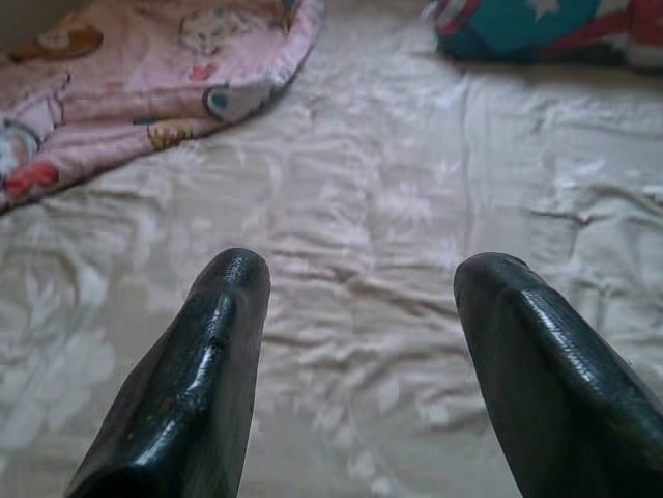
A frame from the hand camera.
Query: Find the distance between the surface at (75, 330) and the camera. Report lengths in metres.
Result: 0.442
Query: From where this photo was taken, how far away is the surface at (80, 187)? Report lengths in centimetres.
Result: 60.5
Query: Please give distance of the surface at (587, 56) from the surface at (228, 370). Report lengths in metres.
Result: 1.131
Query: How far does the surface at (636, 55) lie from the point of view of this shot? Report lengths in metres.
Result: 0.885
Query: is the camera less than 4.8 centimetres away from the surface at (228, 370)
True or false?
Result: False
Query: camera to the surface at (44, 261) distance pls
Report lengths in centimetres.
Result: 50.5
